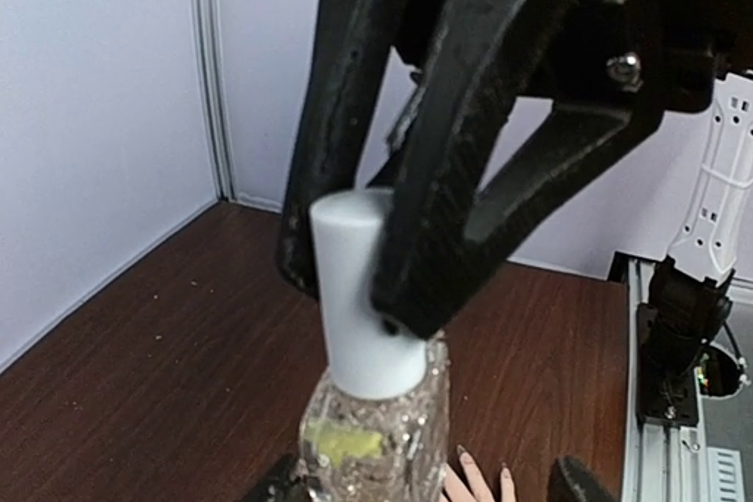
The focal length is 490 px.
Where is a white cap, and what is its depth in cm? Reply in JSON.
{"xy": [376, 364], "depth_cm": 7.2}
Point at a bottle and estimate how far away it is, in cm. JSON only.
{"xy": [376, 419], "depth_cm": 7.4}
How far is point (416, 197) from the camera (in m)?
0.063
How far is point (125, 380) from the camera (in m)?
0.473
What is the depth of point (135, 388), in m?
0.467
